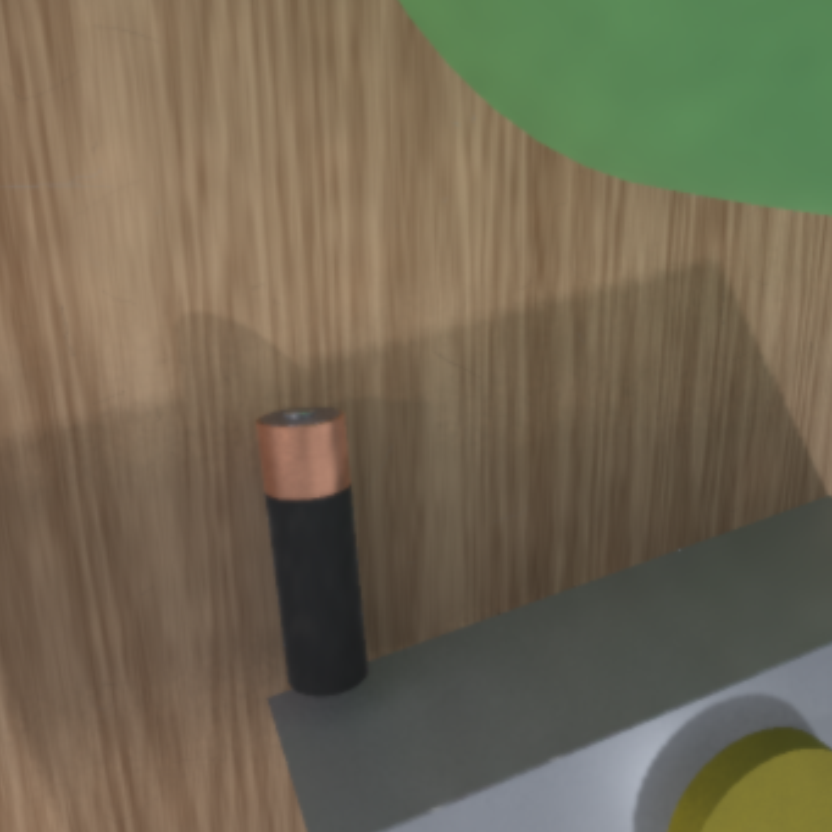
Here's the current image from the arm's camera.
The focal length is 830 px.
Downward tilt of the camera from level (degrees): 69
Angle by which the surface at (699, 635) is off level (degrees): 90
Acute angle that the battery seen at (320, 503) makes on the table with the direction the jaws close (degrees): 86
